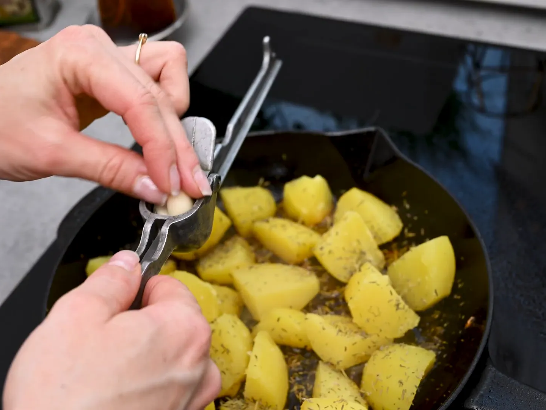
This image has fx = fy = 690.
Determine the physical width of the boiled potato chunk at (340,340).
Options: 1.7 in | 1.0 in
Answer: 1.0 in
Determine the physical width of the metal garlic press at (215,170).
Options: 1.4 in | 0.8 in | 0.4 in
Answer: 1.4 in
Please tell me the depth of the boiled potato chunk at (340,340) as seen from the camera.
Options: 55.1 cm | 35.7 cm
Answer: 35.7 cm
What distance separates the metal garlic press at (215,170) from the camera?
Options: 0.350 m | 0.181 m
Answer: 0.350 m
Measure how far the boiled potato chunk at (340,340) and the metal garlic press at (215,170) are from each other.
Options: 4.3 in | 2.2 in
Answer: 4.3 in
